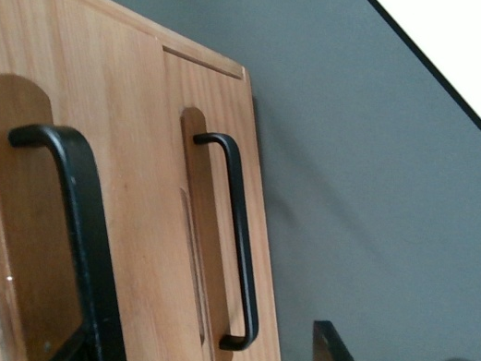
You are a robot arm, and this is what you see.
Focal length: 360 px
side shift to align with the long black bar handle located at x=71, y=151: left 4.6cm
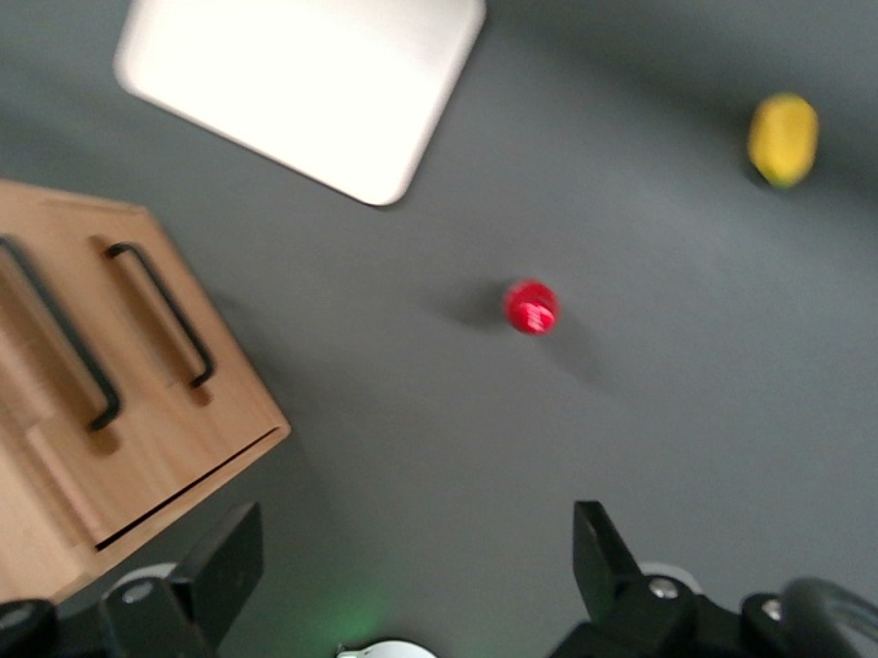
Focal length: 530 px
side shift to align with the black handle located at x=114, y=405: left 24.7cm
